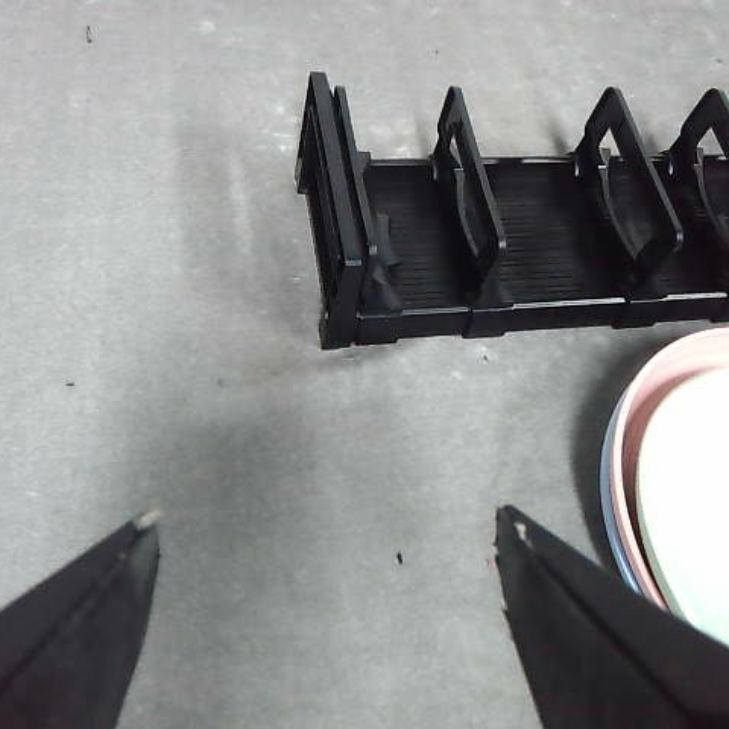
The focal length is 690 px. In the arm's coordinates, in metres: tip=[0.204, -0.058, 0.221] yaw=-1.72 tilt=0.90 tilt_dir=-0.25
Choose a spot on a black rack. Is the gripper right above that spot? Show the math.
Black rack: pixel (545, 228)
Spot straight below the gripper: (274, 676)
Offset right in the picture ≈ 0.154 m
Offset up in the picture ≈ 0.251 m
Picture right, in the arm's axes = (cos(yaw), sin(yaw)) = (cos(-1.72), sin(-1.72)) = (-0.149, -0.989)
Picture up, in the arm's axes = (-sin(yaw), cos(yaw)) = (0.989, -0.149)
Move = offset right × picture right + offset up × picture up = 0.154 × (-0.149, -0.989) + 0.251 × (0.989, -0.149) = (0.225, -0.190) m
New position = tip + move = (0.204, -0.058) + (0.225, -0.190) = (0.429, -0.248) m
Length of the move = √(0.225² + (-0.190)²) = 0.294 m
Lined up (within 0.02 m)? 0.294 ≥ 0.02, so no
